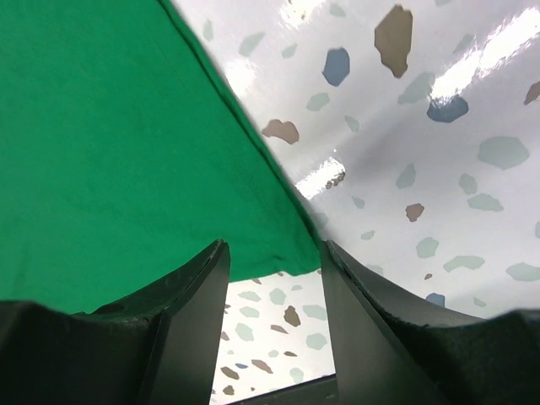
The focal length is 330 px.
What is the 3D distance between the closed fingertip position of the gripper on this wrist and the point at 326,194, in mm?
49

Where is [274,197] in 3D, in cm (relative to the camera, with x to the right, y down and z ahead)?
(-0.1, -0.6, 19.0)

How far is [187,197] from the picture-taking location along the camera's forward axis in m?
0.21

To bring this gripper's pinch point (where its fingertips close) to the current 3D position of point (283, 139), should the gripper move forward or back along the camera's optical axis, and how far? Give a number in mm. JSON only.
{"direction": "forward", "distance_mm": 23}

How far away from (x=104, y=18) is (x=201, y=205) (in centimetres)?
11.2

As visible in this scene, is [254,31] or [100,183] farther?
[100,183]

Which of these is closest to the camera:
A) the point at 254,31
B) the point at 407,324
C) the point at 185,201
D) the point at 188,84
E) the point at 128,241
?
the point at 407,324

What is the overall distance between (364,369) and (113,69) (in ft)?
0.62

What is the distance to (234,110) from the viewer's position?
0.563 feet

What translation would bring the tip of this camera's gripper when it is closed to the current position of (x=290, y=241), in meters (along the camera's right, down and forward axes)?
(0.010, 0.003, 0.052)

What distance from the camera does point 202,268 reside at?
0.11 m

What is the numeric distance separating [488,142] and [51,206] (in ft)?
0.95

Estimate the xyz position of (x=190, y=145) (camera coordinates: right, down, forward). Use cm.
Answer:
(-4.9, -3.5, 18.9)

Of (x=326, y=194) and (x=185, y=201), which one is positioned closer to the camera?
(x=326, y=194)

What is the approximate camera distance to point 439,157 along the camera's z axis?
15.3 centimetres

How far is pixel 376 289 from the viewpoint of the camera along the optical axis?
3.50 inches

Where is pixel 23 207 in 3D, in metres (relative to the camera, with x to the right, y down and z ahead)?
(-0.205, 0.000, 0.265)

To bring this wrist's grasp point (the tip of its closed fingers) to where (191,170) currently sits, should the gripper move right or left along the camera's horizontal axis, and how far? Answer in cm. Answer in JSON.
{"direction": "left", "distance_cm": 5.0}

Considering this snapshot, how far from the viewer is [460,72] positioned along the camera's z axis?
0.13 meters

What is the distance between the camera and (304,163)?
175 mm

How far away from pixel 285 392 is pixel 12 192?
280mm

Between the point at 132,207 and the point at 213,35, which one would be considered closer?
the point at 213,35

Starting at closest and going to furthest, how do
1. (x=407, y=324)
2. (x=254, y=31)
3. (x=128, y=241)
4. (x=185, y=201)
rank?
(x=407, y=324) → (x=254, y=31) → (x=185, y=201) → (x=128, y=241)

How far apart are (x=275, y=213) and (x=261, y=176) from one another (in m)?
0.02

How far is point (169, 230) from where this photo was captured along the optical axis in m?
0.23

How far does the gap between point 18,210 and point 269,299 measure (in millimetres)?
219

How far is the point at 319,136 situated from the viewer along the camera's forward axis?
0.17 metres
